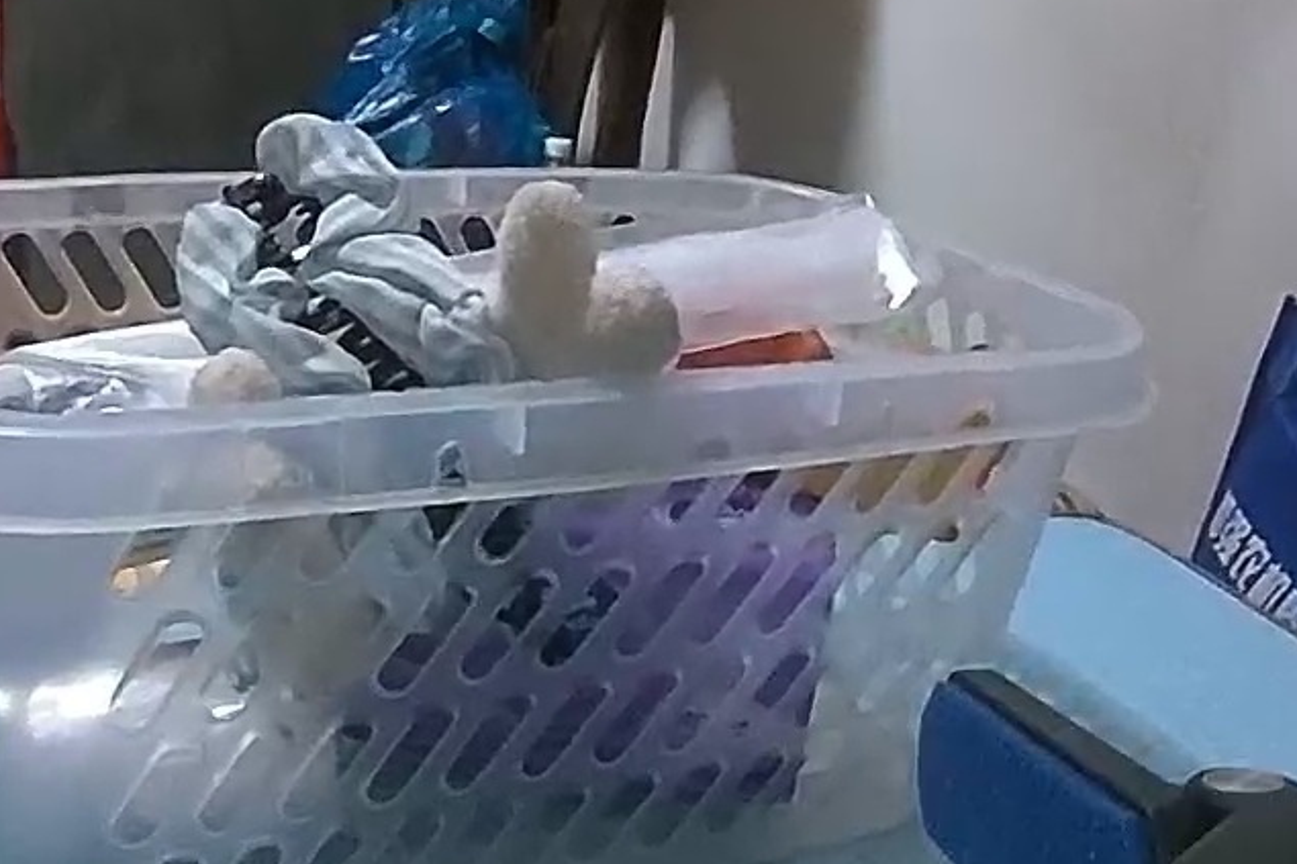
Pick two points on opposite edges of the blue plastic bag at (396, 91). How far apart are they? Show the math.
Physical size ≈ 25.3 cm
Endpoints: (319, 102), (523, 73)
Size in the image = √((523 - 319)² + (102 - 73)²) = 206 px
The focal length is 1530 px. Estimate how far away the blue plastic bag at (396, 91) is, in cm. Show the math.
Depth = focal length · physical size / size in the image = 1530 · 25.3 / 206 = 187.9 cm
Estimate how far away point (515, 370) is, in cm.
26.8
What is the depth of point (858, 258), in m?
0.36
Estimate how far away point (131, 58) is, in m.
2.66
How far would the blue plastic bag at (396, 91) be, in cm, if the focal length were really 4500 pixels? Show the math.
Depth = focal length · physical size / size in the image = 4500 · 25.3 / 206 = 552.7 cm
